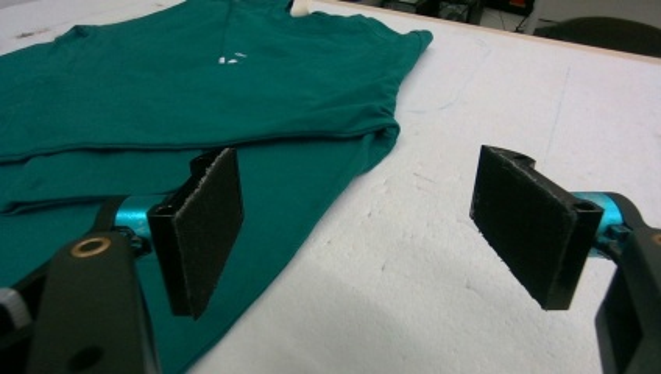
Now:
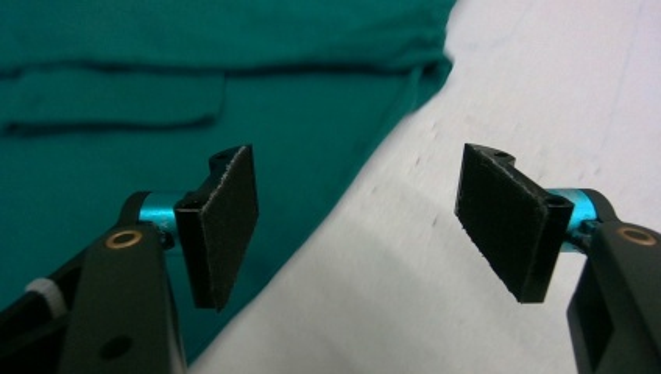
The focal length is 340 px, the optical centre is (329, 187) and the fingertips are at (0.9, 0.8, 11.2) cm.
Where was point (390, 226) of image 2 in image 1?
[342, 273]
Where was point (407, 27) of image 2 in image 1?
[361, 100]
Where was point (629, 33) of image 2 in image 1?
[558, 91]
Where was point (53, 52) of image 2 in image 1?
[57, 140]
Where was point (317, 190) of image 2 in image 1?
[277, 244]
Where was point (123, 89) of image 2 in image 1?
[113, 168]
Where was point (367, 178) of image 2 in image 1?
[322, 232]
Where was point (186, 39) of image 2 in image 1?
[171, 123]
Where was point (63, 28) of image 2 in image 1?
[67, 121]
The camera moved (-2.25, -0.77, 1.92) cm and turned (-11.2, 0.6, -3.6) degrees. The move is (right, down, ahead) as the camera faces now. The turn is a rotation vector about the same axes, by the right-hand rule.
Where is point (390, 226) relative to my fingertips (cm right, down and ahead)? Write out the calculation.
In image 1: (342, 273)
Lens distortion: small
Corrected for the turn = (342, 273) rotated by (11.2, -0.6, 3.6) degrees = (335, 205)
Shift in x = 335 - 390 = -55 px
Pixels from centre = 335 - 329 = 6 px
Depth = (focal length * move right - pixels from centre * move ahead) / shift = (340 * (-2.25) - 6 * 1.92) / (-55) = (-765 - 11.52) / (-55) = -776.52 / (-55) = 14.1 cm
Right of the camera = (x - centre x) * depth / focal length = (390 - 329) * 14.1 / 340 = 2.5 cm
Down from the camera = (y - centre y) * depth / focal length = (226 - 187) * 14.1 / 340 = 1.6 cm
From the fingertips = (right, down, depth) - fingertips = (2.5, 1.6, 14.1) - (0.9, 0.8, 11.2) = (1.6, 0.8, 2.9) cm
Would closing now pinch that exact spot? no
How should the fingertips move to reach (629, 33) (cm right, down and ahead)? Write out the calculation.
In image 1: (558, 91)
Lens distortion: small
Corrected for the turn = (558, 91) rotated by (11.2, -0.6, 3.6) degrees = (578, 31)
Shift in x = 578 - 629 = -51 px
Pixels from centre = 578 - 329 = 249 px
Depth = (focal length * move right - pixels from centre * move ahead) / shift = (340 * (-2.25) - 249 * 1.92) / (-51) = (-765 - 478.08) / (-51) = -1243.08 / (-51) = 24.4 cm
Right of the camera ~ 21.7 cm
Down from the camera ~ -11.1 cm
From the fingertips = (right, down, depth) - fingertips = (21.7, -11.1, 24.4) - (0.9, 0.8, 11.2) = (20.8, -11.9, 13.2) cm
Would closing now pinch that exact spot? no
